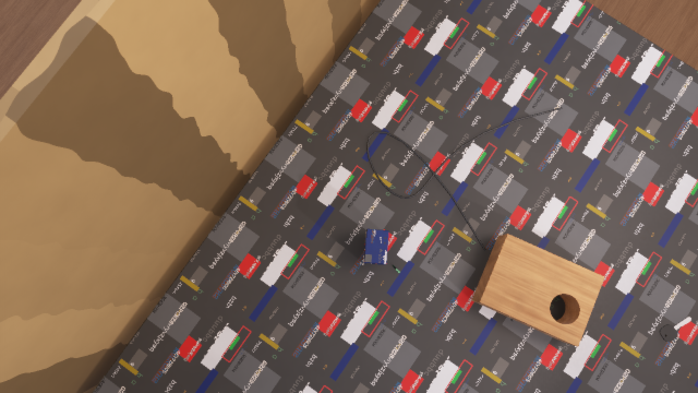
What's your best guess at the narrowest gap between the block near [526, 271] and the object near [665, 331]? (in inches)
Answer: 5.3
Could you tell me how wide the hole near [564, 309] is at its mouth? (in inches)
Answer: 1.8
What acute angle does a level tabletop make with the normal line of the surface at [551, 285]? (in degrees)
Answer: 90
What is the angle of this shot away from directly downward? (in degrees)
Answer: 8
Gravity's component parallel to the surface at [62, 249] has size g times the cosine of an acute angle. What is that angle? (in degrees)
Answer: 0
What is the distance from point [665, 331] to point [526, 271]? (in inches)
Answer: 10.3
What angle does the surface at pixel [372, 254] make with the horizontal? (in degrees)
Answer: 0
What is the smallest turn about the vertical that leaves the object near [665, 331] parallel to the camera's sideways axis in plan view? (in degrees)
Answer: 32
